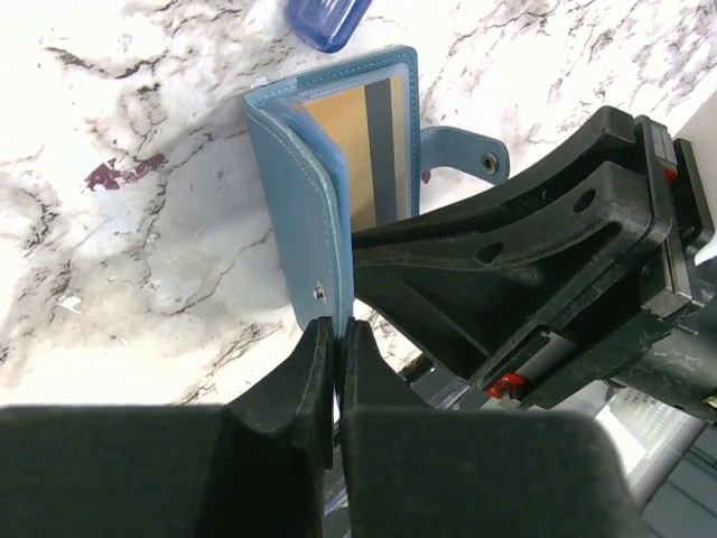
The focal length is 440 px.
Between the spot at (143, 165) and the spot at (328, 212), which is further from where the shot was taken?
The spot at (143, 165).

Which object lies further away from the lens, the spot at (279, 149) or the spot at (530, 139)?
The spot at (530, 139).

Which would the camera see as farther away: the spot at (412, 318) or the spot at (542, 42)?
The spot at (542, 42).

Depth to the spot at (250, 31), please. A rough figure will do.
About 0.15 m.

